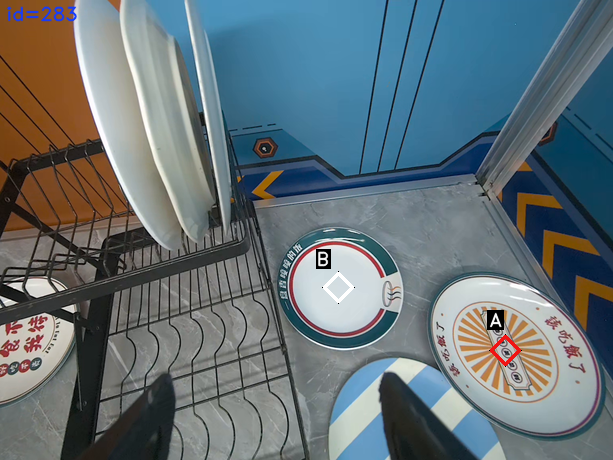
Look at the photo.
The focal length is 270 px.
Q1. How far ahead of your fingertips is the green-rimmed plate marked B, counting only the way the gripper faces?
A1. Approximately 303 millimetres

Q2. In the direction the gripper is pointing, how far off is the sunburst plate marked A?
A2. Approximately 201 millimetres

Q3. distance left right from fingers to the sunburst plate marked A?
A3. Right by 321 millimetres

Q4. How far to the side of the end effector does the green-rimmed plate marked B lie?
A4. Right by 107 millimetres

